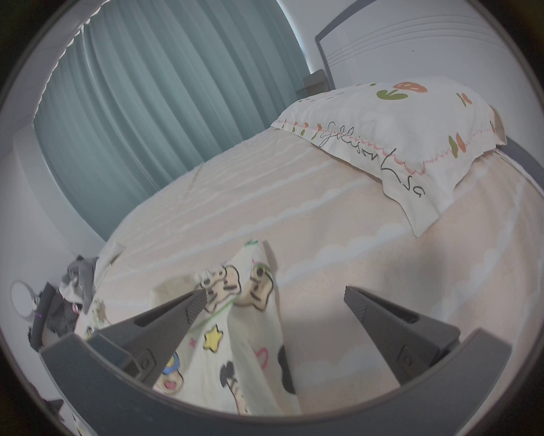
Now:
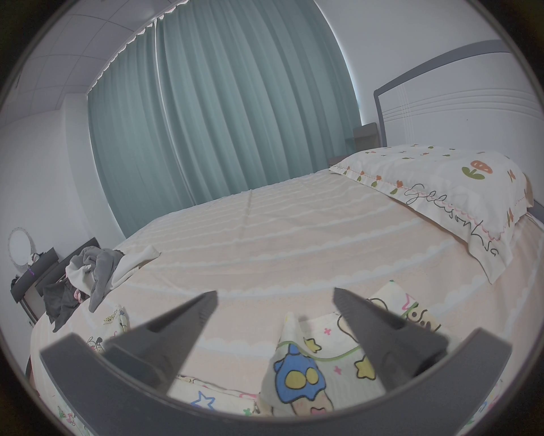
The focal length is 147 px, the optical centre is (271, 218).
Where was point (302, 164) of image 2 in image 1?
[254, 125]
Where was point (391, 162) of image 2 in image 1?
[316, 105]
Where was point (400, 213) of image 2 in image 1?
[313, 158]
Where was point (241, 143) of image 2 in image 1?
[187, 118]
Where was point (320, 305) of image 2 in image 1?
[204, 260]
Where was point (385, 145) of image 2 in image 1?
[334, 91]
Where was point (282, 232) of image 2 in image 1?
[206, 200]
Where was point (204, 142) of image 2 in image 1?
[151, 127]
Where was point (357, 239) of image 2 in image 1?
[258, 194]
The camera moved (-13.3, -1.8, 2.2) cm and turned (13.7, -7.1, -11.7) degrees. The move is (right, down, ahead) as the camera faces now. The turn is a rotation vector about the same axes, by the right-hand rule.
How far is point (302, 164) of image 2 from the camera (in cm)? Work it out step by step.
In image 1: (254, 125)
Lens distortion: too large to triangulate
Depth by eye: about 117.2 cm
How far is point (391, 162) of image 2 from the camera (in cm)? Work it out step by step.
In image 1: (316, 105)
Lens distortion: too large to triangulate
Depth by eye: about 32.2 cm
